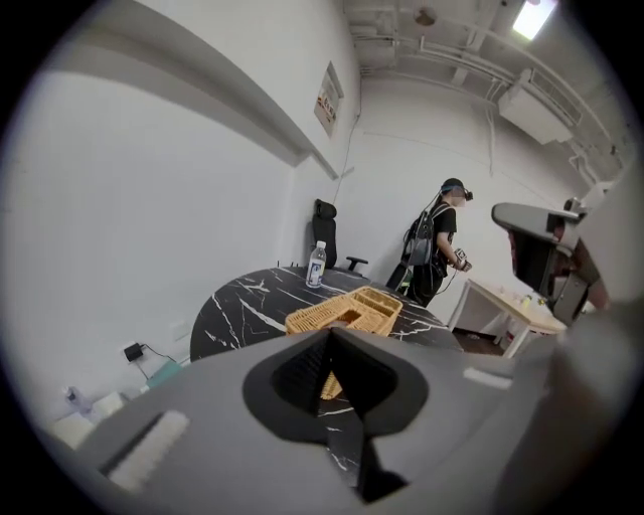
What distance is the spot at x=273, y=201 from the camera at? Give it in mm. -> 960 millimetres
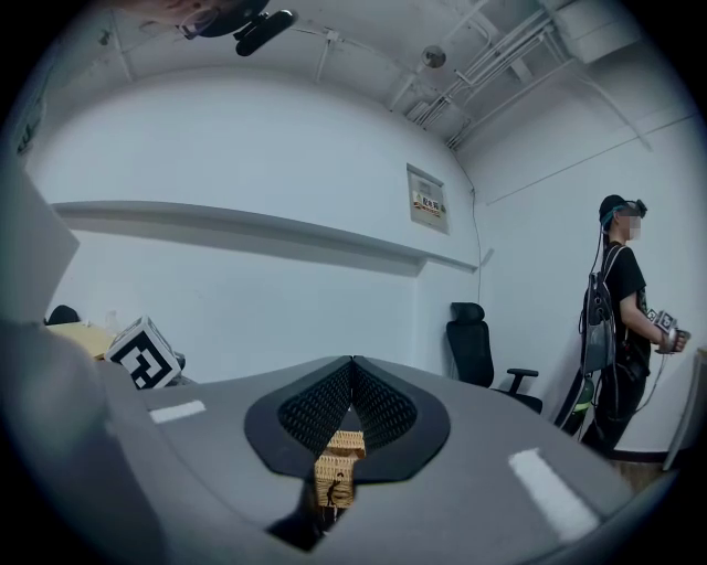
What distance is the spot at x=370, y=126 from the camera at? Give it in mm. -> 1050 millimetres
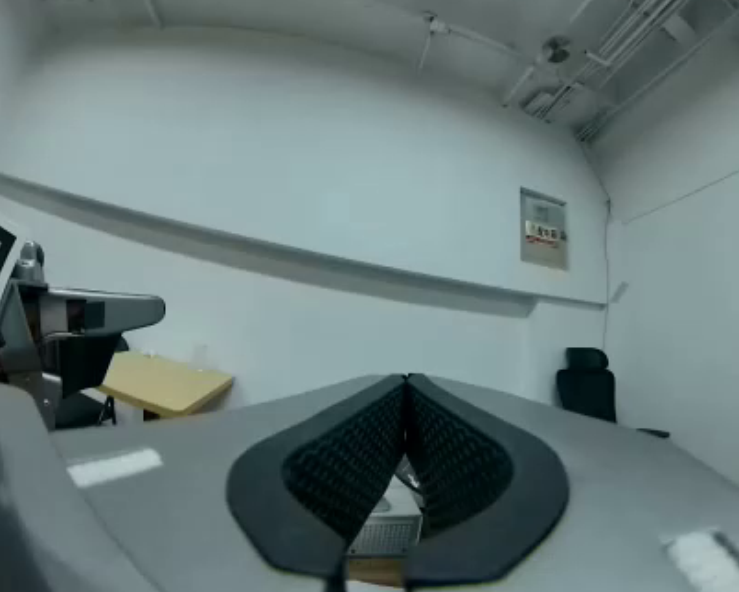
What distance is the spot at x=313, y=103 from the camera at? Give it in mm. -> 1446 millimetres
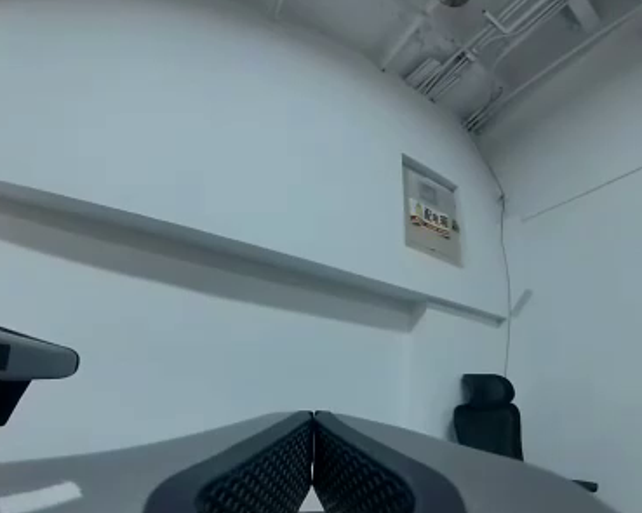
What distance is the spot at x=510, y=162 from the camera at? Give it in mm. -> 1602 millimetres
